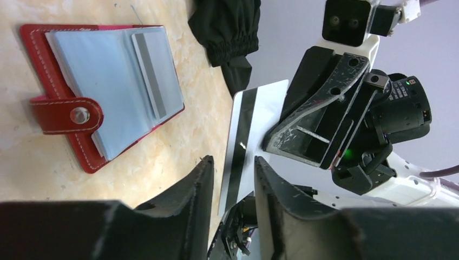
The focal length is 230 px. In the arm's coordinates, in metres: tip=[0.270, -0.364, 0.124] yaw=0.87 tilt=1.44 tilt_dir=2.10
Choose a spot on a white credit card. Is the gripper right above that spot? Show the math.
White credit card: at (254, 135)
Where the gripper would land: (233, 160)
Error right in the picture ≈ -0.004 m
Error up in the picture ≈ 0.014 m
Picture right, in the arm's axes = (cos(yaw), sin(yaw)) = (cos(0.87), sin(0.87)) = (0.645, 0.764)
Picture up, in the arm's axes = (-sin(yaw), cos(yaw)) = (-0.764, 0.645)
Move = error right · picture right + error up · picture up = -0.004 · (0.645, 0.764) + 0.014 · (-0.764, 0.645) = (-0.013, 0.006) m
Target = tip + move = (0.270, -0.364) + (-0.013, 0.006) = (0.257, -0.358) m
Distance to move = √((-0.013)² + 0.006²) = 0.014 m
Lined up (within 0.02 m)? 0.014 < 0.02, so yes
